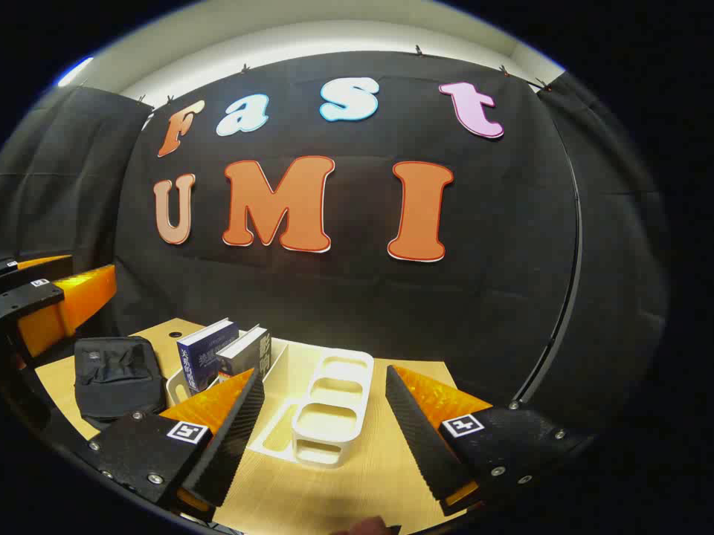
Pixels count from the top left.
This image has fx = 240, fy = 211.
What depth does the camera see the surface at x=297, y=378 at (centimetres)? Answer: 46.6 centimetres
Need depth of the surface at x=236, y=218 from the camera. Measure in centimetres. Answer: 65.8 centimetres
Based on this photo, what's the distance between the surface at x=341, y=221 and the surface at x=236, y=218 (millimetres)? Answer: 330 millimetres
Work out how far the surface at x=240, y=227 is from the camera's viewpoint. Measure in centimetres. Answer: 66.5 centimetres
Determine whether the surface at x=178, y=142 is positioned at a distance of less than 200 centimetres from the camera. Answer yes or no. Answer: yes
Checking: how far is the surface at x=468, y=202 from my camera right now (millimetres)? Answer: 577 millimetres
